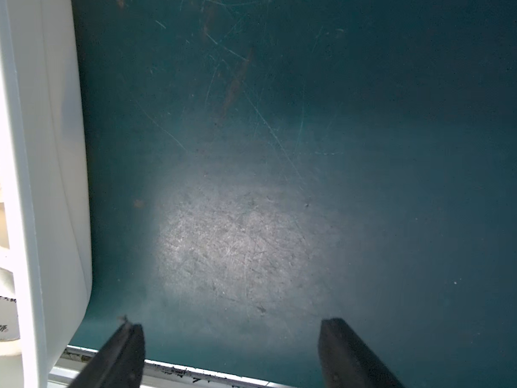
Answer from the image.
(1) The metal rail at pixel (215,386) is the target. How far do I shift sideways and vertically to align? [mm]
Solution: left 8, down 177
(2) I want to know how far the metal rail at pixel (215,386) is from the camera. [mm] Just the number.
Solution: 258
